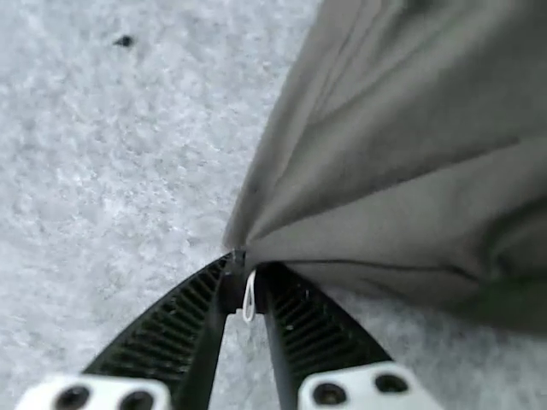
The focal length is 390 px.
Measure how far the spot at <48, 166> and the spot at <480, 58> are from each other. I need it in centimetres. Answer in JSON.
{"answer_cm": 14.1}
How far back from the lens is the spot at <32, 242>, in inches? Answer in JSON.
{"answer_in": 5.8}
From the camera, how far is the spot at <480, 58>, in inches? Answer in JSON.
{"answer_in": 3.8}
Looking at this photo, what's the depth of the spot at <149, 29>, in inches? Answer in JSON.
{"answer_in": 4.9}
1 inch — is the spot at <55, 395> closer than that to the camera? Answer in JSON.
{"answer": false}
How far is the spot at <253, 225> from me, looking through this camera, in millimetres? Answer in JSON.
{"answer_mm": 118}
